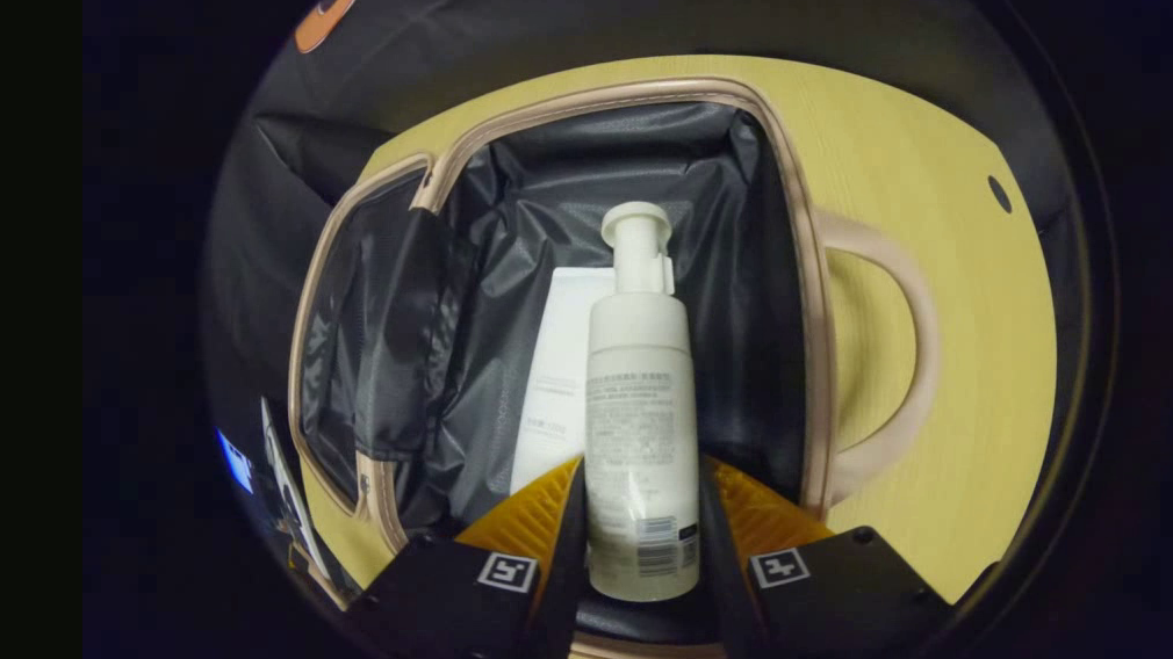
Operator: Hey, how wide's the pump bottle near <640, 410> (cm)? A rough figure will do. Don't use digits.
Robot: four centimetres
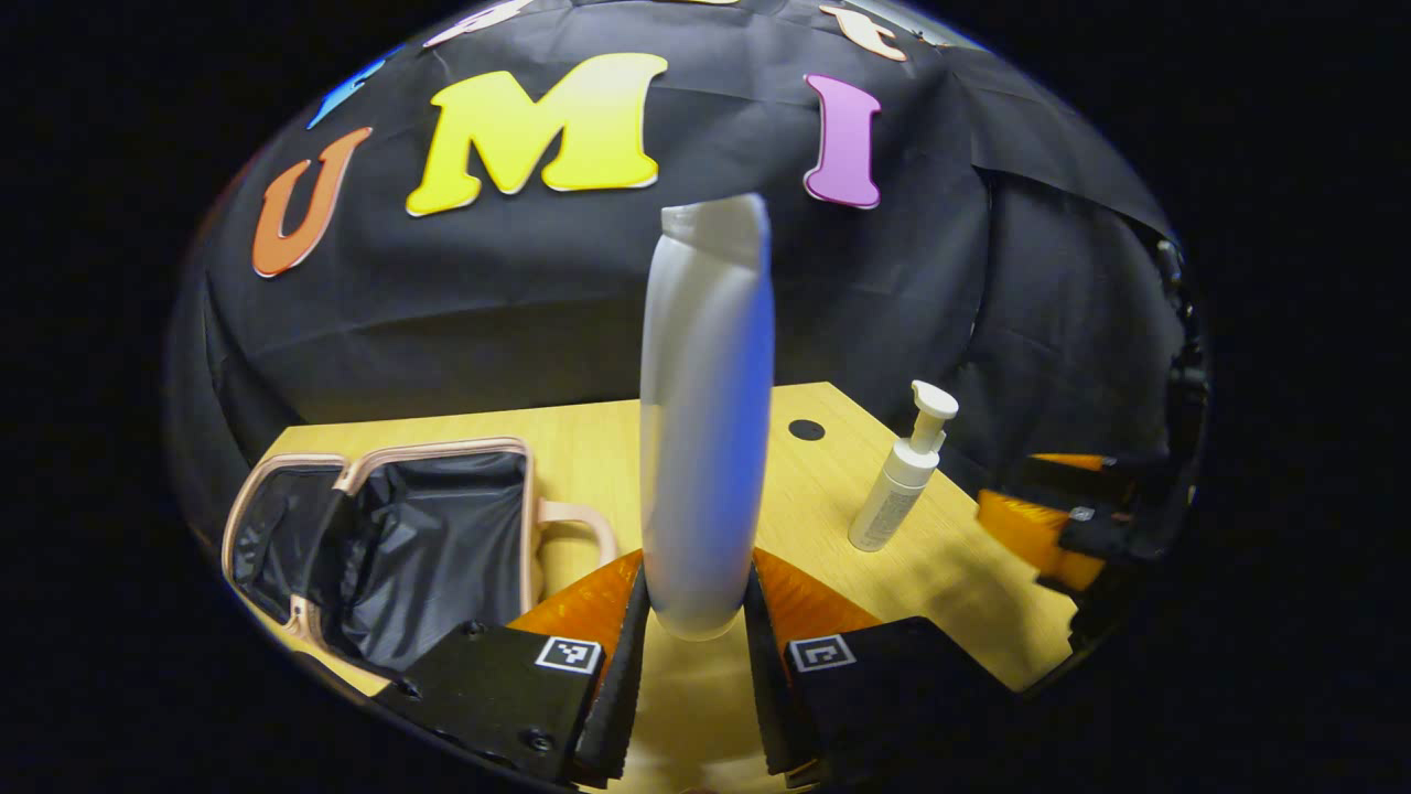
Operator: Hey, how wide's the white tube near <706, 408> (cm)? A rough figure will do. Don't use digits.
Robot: three centimetres
